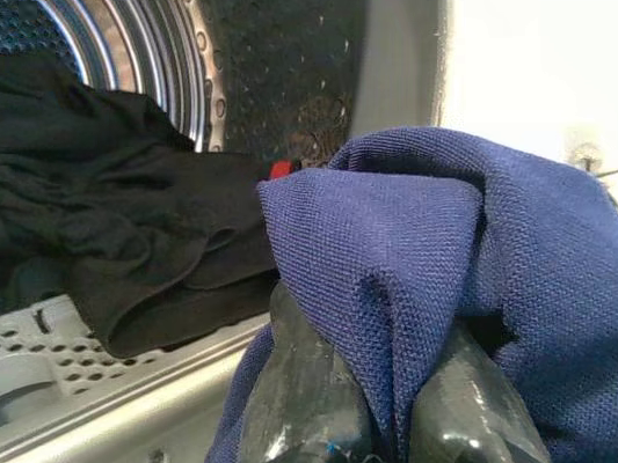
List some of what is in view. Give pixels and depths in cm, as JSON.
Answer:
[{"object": "perforated steel drum", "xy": [152, 34], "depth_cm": 63.0}]

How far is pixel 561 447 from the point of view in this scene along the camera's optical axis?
7.7 cm

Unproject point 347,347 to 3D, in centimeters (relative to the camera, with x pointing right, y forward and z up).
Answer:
(0.5, 6.2, -1.5)

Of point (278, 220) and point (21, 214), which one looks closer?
point (278, 220)

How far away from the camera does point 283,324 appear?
73mm

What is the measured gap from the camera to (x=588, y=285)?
0.237 feet

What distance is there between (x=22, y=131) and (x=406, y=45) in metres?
0.199

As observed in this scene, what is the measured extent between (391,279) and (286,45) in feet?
1.475

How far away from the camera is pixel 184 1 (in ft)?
1.990

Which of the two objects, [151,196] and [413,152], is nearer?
[413,152]

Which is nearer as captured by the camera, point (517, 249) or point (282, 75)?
point (517, 249)

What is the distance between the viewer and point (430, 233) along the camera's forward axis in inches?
2.84

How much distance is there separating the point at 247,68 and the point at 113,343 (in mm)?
449

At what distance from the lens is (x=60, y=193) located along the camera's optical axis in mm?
212

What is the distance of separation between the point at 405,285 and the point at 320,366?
15mm

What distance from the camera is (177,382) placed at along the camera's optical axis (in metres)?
0.173

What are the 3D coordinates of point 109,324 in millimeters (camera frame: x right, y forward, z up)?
(-74, 176, -35)

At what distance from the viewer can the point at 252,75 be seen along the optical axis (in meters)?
0.555
